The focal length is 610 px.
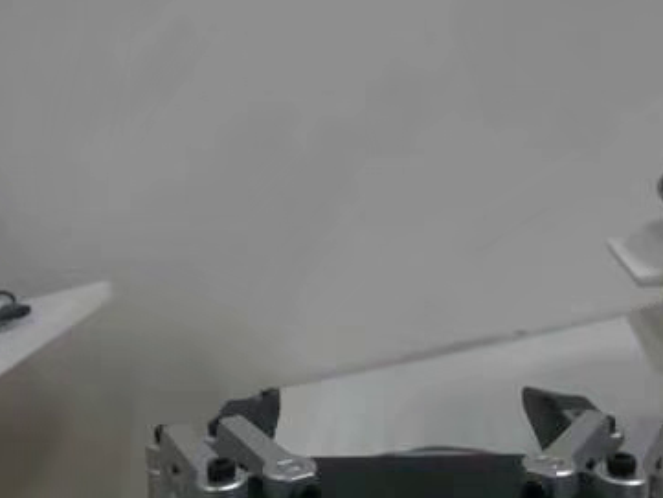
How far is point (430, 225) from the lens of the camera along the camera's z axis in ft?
2.36

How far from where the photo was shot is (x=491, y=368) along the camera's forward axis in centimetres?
67.5

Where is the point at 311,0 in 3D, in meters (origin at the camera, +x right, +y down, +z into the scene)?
(-0.021, -0.276, 0.682)

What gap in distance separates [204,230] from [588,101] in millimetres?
476

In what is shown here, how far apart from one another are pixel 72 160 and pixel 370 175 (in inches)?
14.66

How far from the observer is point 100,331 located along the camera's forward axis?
0.83m

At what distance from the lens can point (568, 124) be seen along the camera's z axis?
665 millimetres

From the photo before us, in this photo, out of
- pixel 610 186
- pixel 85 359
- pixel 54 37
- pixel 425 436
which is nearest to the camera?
pixel 425 436

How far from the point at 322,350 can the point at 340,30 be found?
1.271 feet

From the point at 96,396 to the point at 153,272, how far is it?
8.13 inches

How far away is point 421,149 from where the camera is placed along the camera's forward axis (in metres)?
0.70

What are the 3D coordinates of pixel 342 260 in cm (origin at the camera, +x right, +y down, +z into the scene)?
(1.5, 1.4, 74.8)

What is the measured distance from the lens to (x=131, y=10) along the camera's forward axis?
718 millimetres

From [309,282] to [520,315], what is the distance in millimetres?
263

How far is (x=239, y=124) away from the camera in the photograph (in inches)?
28.66

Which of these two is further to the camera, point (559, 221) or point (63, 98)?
point (63, 98)

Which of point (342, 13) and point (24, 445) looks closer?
point (342, 13)

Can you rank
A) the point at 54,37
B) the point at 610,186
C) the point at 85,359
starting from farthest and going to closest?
1. the point at 85,359
2. the point at 54,37
3. the point at 610,186

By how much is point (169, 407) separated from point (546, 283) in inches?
20.66

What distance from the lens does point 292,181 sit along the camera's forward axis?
2.408 feet

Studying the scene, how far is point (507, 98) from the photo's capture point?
0.67m

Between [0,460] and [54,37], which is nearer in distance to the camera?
[54,37]

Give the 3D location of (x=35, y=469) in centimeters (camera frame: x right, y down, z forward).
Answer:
(-43.2, 32.3, 90.2)
